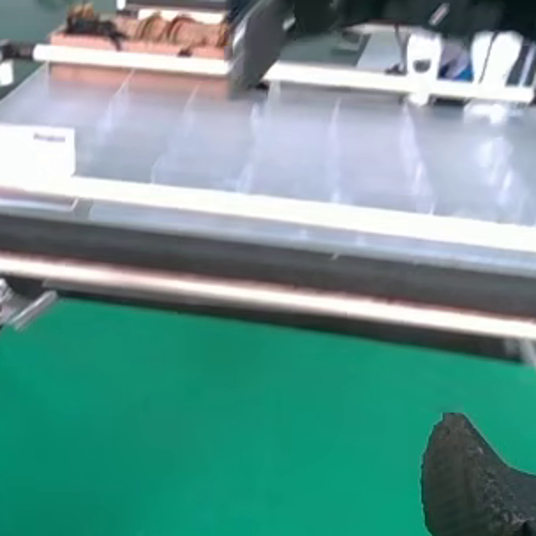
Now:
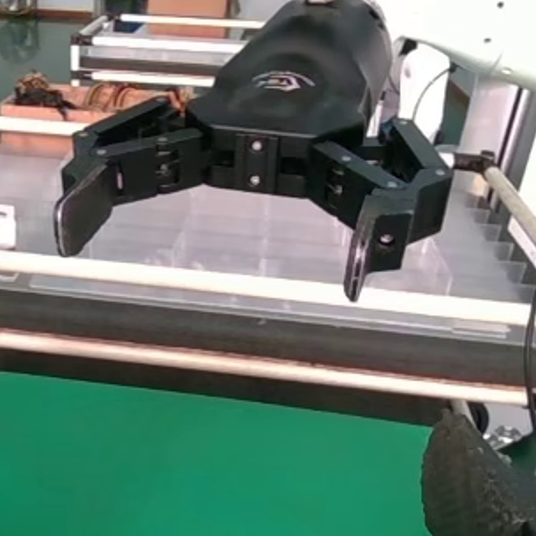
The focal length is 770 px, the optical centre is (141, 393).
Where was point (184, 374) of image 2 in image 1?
[249, 311]
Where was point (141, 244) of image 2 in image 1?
[203, 175]
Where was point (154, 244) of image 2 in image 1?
[217, 175]
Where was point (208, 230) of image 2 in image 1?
[276, 160]
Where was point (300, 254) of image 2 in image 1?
[372, 189]
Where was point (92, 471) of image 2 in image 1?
[167, 400]
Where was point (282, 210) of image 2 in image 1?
[352, 142]
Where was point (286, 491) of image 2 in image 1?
[374, 425]
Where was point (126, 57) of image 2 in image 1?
out of view
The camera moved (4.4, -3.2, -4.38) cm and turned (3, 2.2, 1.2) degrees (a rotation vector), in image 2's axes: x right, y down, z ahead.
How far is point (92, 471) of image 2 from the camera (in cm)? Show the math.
Match in image 1: (167, 400)
Lens distortion: small
Corrected for the turn = (167, 400) rotated by (-3, -2.2, -1.2) degrees = (138, 440)
Shift in x = 138 - 92 = 46 px
Pixels from centre = 138 - 141 = -3 px
Depth = (focal length * move right - pixels from centre * move ahead) / shift = (770 * 4.4 - (-3) * (-4.38)) / 46 = (3388 - 13.14) / 46 = 3374.86 / 46 = 73.4 cm
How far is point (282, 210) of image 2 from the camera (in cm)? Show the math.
Match in image 1: (352, 142)
Lens distortion: small
Corrected for the turn = (352, 142) rotated by (-3, -2.2, -1.2) degrees = (313, 184)
Shift in x = 313 - 282 = 31 px
Pixels from centre = 313 - 141 = 172 px
Depth = (focal length * move right - pixels from centre * move ahead) / shift = (770 * 4.4 - 172 * (-4.38)) / 31 = (3388 - (-753.36)) / 31 = 4141.36 / 31 = 133.6 cm
